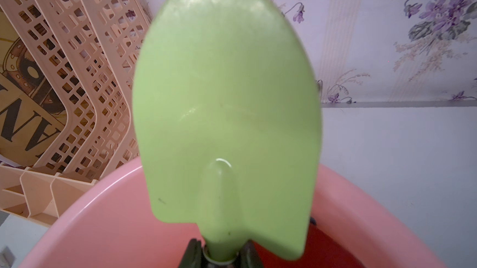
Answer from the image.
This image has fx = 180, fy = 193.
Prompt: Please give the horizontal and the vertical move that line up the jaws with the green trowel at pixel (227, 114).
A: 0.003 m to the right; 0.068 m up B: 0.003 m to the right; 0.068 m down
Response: A

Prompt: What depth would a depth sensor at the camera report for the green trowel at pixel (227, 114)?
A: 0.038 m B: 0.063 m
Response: B

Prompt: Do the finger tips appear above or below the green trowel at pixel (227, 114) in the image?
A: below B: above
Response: A

